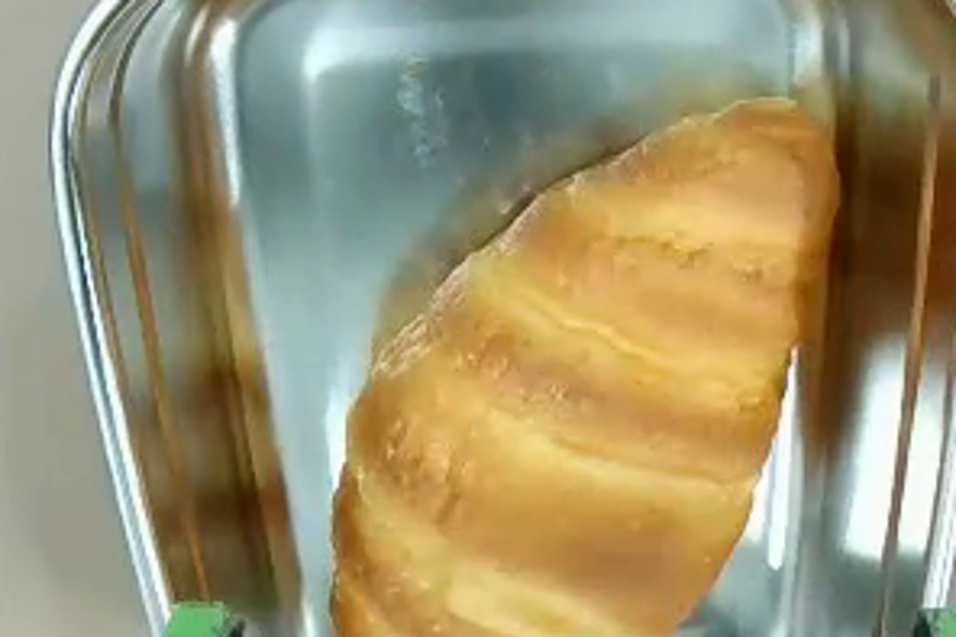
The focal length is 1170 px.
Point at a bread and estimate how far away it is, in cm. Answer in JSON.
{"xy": [560, 434], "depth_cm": 17.9}
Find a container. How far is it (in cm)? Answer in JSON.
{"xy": [308, 105], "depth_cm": 19.5}
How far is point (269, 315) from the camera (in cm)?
20.8
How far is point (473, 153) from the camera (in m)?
0.201
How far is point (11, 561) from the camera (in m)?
0.229
